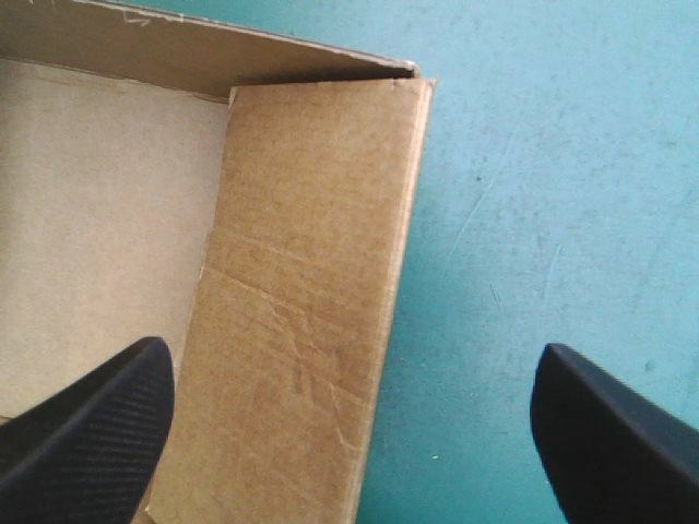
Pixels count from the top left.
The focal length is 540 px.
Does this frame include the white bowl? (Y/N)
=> N
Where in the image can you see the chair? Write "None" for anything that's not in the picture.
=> None
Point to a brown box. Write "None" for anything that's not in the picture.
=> (98, 218)
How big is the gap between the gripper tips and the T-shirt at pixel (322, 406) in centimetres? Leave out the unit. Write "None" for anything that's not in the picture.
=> None
